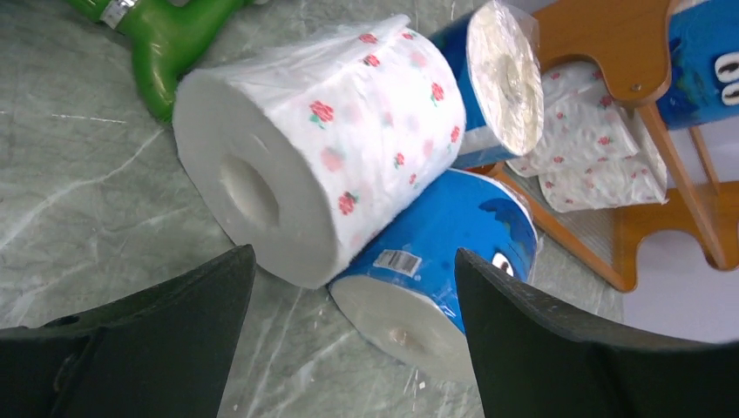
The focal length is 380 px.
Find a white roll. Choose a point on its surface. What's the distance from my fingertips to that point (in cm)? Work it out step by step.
Where the fingertips would meet: at (353, 255), depth ≈ 14.9 cm
White roll: at (319, 125), depth ≈ 14.3 cm
Ahead = object depth - fingertip depth = 14.3 - 14.9 = -0.6 cm
Right of the fingertips ≈ -1.3 cm
Down from the fingertips ≈ -5.0 cm
Straight-line distance = sqrt(ahead^2 + right^2 + down^2) = sqrt((-0.6)^2 + (-1.3)^2 + (-5.0)^2) = 5.2 cm
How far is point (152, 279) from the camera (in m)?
0.19
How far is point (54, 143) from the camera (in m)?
0.17
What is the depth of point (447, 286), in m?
0.20
